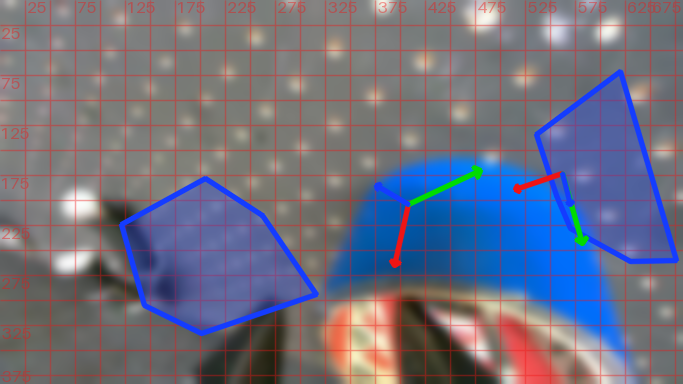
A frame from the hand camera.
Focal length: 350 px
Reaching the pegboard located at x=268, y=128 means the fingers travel 1.1 inches to the left, 1.3 inches up and 2.1 inches forward.
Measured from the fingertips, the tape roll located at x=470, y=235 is 1.6 inches away.
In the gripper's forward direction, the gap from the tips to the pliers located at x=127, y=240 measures 4.3 inches.
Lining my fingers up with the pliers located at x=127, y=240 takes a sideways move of 5.5 inches to the left.
